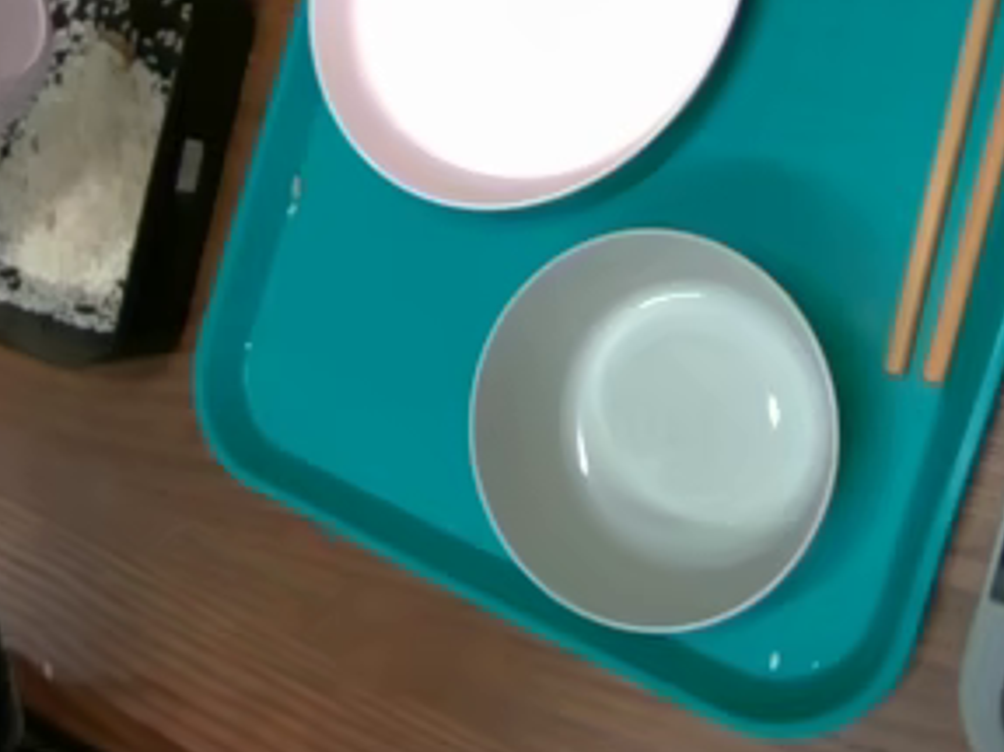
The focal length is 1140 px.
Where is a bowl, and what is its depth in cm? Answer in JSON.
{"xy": [655, 407], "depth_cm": 38.7}
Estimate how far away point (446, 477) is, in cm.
42.9
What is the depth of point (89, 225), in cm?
53.1
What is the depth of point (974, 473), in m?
0.336
